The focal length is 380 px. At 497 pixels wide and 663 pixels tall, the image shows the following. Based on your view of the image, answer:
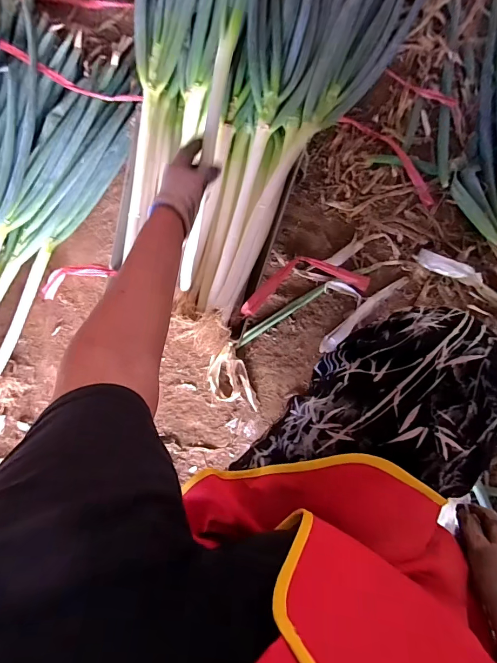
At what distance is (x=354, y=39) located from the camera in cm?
70.3

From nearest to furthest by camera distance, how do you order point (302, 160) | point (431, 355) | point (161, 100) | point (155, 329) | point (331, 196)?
point (431, 355)
point (155, 329)
point (302, 160)
point (161, 100)
point (331, 196)

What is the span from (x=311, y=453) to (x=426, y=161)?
0.689m

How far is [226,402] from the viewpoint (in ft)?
2.522

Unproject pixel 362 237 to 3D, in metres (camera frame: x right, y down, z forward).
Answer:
(0.229, -0.188, 0.756)

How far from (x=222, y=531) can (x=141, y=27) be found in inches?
31.61

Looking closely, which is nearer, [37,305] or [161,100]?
[161,100]

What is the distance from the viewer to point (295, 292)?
2.501ft

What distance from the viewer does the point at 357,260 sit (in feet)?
2.456

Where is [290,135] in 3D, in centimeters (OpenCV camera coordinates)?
(7.5, -34.5, 66.4)

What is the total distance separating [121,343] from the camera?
1.148 feet

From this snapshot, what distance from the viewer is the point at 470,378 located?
0.891ft

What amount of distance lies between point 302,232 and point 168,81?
368 mm

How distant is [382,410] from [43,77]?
0.906 meters

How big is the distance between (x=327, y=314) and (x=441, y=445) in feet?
1.588

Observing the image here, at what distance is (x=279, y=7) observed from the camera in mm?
647

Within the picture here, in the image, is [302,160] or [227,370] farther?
[227,370]

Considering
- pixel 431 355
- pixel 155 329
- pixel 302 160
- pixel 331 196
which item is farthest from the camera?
pixel 331 196

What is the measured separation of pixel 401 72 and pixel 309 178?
27.7 cm

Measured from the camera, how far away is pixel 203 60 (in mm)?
650

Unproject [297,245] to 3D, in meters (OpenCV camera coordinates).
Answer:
(0.101, -0.176, 0.773)

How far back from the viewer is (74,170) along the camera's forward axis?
0.774 metres

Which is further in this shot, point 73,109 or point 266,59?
point 73,109
